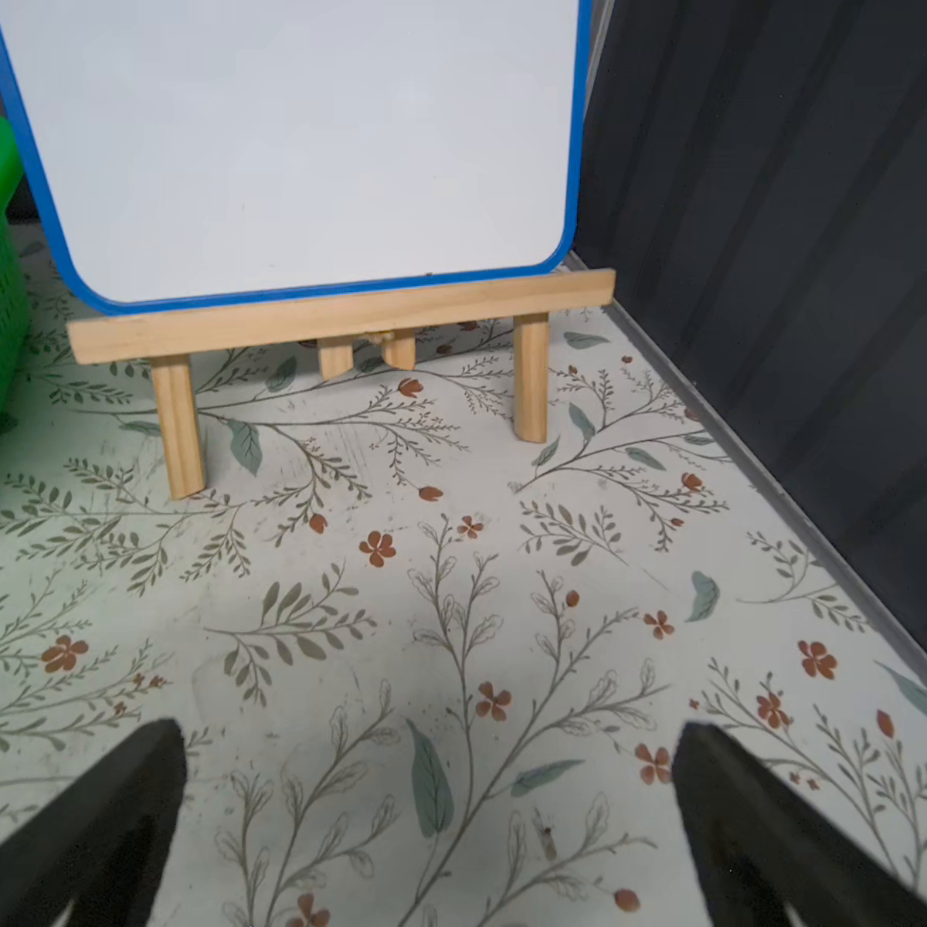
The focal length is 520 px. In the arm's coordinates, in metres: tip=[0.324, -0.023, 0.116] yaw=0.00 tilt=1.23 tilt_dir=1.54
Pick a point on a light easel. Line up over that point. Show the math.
Light easel: pixel (343, 312)
Spot straight below the gripper: (411, 860)
Gap right in the image ≈ -0.040 m
Gap up in the image ≈ 0.156 m
Image right, in the arm's axes = (cos(yaw), sin(yaw)) = (cos(0.00), sin(0.00)) = (1.000, 0.000)
Image up, in the arm's axes = (-sin(yaw), cos(yaw)) = (0.000, 1.000)
Move = gap right · image right + gap up · image up = -0.040 · (1.000, 0.000) + 0.156 · (0.000, 1.000) = (-0.040, 0.156) m
Target = tip + move = (0.324, -0.023) + (-0.040, 0.156) = (0.284, 0.133) m
Distance to move = √((-0.040)² + 0.156²) = 0.161 m
Lined up to begin with (within 0.02 m)? 0.161 ≥ 0.02, so no
